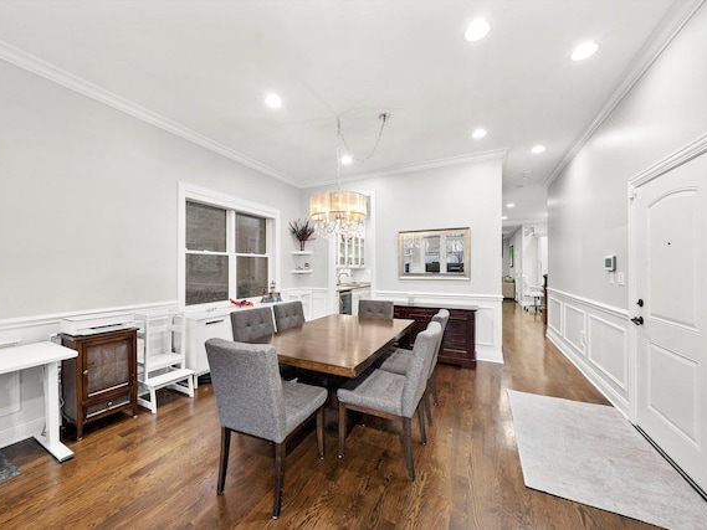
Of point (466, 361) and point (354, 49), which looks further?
point (466, 361)

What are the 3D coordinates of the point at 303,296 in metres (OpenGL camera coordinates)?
(-0.89, -0.55, -5.18)

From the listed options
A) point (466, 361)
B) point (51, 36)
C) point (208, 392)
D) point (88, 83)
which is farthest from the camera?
point (466, 361)

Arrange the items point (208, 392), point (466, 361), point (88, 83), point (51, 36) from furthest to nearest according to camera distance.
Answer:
point (466, 361) > point (208, 392) > point (88, 83) > point (51, 36)

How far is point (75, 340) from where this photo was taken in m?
2.20

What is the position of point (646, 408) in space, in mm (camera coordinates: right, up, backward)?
(2339, -1151, -2425)

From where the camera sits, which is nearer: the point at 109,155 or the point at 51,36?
the point at 51,36

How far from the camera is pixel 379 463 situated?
2.01m

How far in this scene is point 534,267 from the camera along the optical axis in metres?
10.2

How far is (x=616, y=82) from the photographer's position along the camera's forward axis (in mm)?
2653

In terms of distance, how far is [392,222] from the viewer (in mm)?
4769

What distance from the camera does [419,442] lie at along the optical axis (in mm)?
2275

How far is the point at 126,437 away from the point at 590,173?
5.41 m

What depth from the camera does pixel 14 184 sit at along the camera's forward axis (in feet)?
6.98

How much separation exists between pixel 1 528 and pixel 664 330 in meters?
4.23

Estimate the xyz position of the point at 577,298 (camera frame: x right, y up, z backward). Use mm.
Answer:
(2969, -445, -4007)

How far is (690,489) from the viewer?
6.05 ft

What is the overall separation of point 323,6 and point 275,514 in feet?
9.69

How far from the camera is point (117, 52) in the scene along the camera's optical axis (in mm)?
2157

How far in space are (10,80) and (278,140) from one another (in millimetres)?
2278

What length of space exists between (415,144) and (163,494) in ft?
13.5

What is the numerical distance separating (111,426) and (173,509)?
1.32m

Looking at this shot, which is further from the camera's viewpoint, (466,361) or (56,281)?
(466,361)
